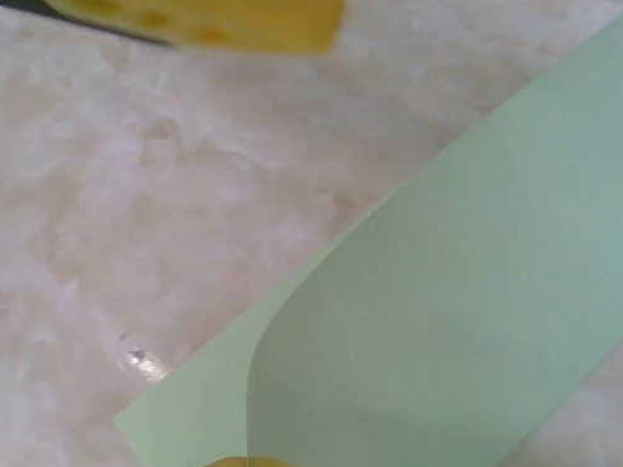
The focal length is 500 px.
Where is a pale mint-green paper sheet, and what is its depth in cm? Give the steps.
Position in the image: (452, 319)
Endpoints: (375, 208), (545, 416)
Apparent size = √((545 − 375)² + (416 − 208)²) = 269 px
True size ≈ 9.6 cm
Depth = focal length × true size / apparent size = 500 × 9.6 / 269 = 17.8 cm
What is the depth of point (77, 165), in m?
0.23
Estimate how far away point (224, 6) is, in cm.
7.9
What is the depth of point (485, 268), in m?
0.18
